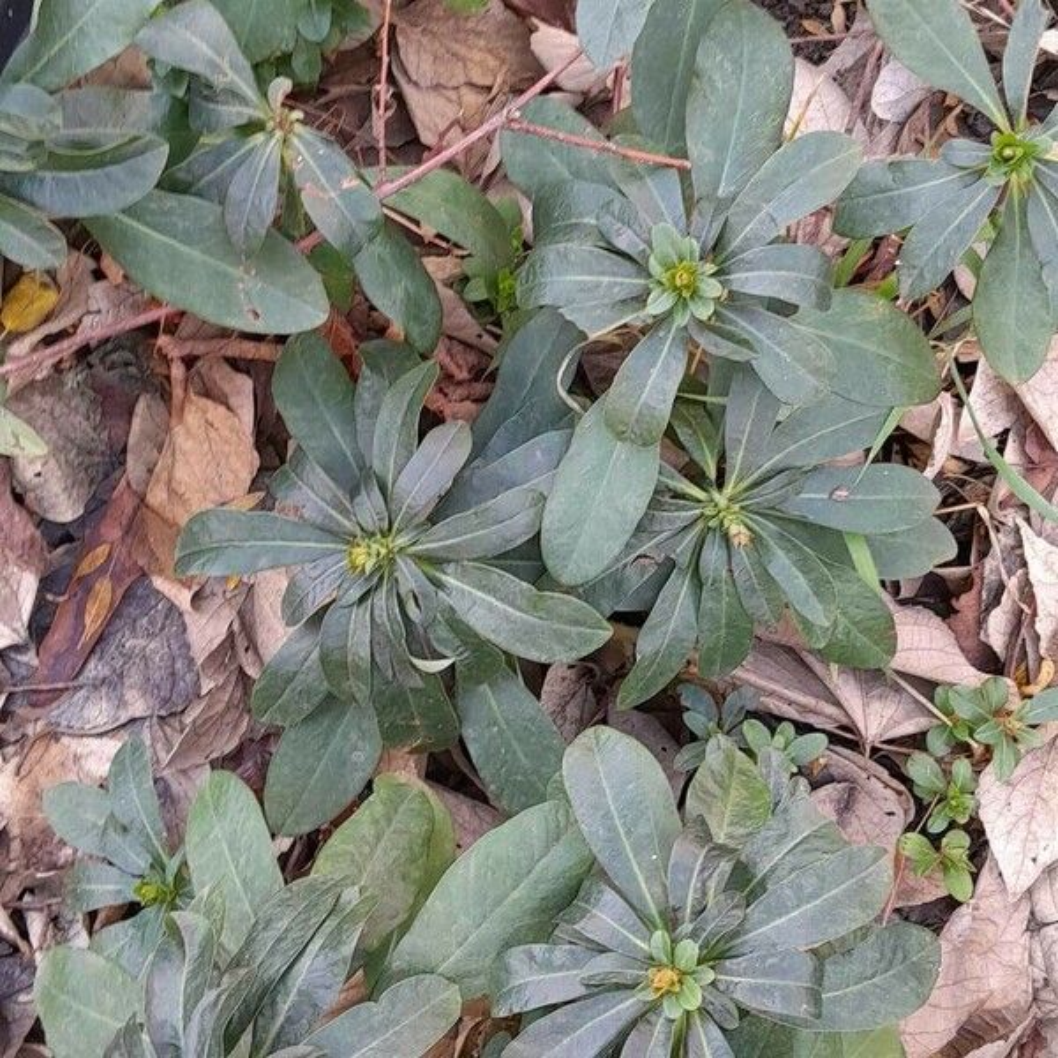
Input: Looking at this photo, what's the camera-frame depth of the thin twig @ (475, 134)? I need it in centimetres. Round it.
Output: 58cm
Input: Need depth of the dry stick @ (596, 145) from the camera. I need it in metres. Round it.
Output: 0.58m
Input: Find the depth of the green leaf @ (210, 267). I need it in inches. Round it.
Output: 22in
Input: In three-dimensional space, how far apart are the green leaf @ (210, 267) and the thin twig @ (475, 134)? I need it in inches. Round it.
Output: 4in
